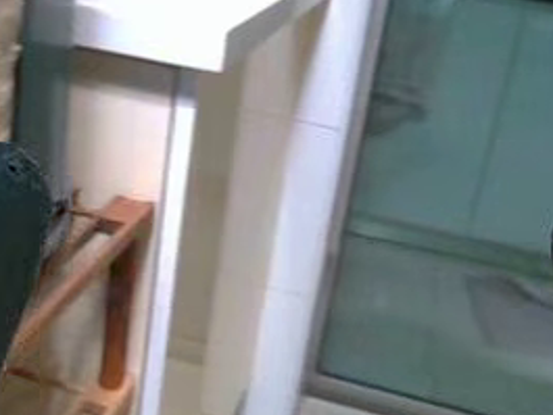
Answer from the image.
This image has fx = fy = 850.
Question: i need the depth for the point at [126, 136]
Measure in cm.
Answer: Somewhere near 68.4 centimeters.

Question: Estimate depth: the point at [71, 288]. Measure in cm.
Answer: Roughly 56.0 centimeters from the viewpoint.

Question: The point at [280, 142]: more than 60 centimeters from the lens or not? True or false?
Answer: True.

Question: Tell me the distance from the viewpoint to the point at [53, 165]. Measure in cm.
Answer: It's about 53.9 centimeters away.

